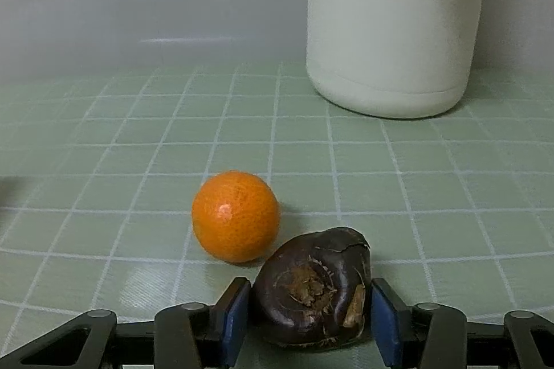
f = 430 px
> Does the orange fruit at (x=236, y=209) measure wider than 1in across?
yes
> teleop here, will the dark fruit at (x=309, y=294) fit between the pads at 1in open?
no
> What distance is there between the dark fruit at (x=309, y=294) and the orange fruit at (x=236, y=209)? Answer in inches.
2in
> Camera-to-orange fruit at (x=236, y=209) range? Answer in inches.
7in
